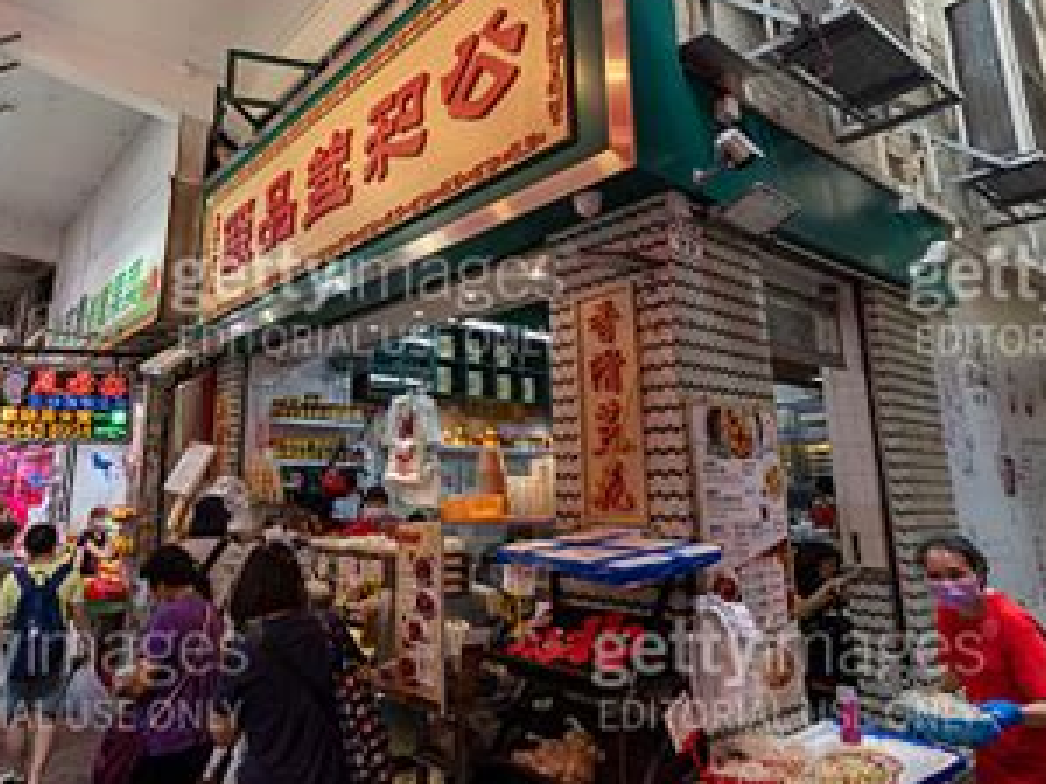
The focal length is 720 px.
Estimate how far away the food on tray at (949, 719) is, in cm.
256.8
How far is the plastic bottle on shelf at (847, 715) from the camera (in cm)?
294.5
